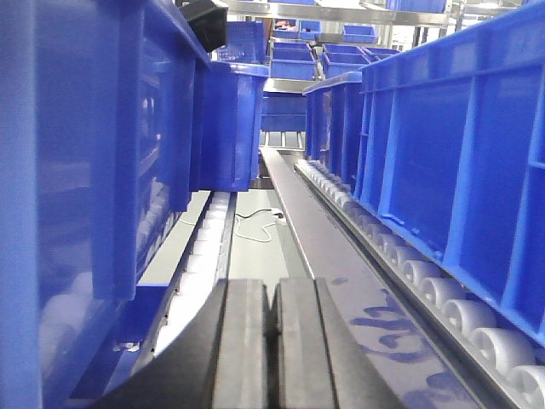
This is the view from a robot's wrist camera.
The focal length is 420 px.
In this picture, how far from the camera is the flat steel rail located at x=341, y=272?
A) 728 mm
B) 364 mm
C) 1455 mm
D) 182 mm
B

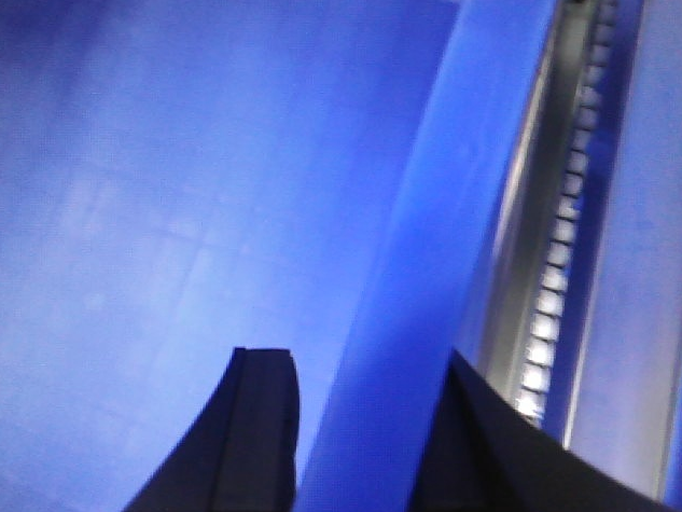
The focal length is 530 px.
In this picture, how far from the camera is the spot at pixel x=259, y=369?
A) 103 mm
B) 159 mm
A

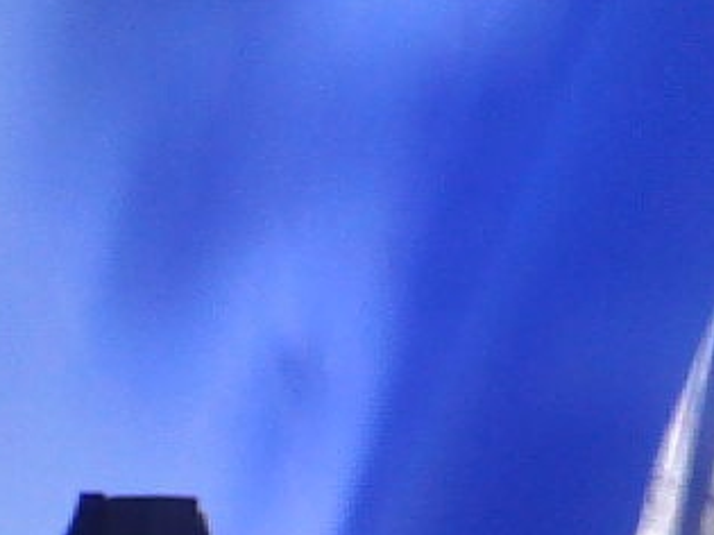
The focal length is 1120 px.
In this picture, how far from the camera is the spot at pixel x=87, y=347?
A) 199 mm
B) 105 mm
A

